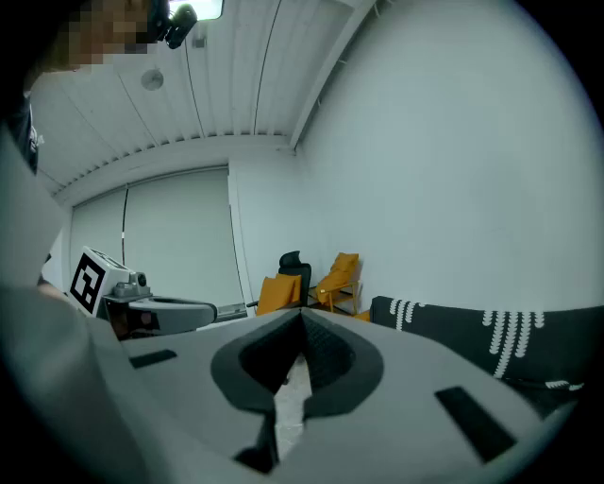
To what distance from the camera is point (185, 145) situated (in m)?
1.437

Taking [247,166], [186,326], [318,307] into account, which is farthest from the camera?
[247,166]

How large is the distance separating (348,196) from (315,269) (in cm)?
98.4

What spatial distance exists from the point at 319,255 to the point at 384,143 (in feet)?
4.562

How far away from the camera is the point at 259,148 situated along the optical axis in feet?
6.032

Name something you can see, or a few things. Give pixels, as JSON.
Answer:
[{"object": "blanket", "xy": [491, 340]}]

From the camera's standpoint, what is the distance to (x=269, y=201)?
1.757 m

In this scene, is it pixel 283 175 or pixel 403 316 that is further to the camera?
pixel 283 175

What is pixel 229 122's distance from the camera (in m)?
1.459

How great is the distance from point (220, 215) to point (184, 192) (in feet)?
2.192

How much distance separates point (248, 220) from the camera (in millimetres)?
1647

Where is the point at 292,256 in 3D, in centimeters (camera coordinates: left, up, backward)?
(9.8, -18.0, -150.3)

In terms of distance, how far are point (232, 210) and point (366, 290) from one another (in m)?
1.674

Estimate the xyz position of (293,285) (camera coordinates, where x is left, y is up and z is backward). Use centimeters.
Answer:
(6.8, -42.0, -128.6)

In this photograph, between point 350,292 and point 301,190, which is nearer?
point 350,292

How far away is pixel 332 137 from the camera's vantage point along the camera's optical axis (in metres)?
1.288

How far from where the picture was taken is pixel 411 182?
678 mm

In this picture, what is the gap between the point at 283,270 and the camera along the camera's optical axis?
1610 millimetres
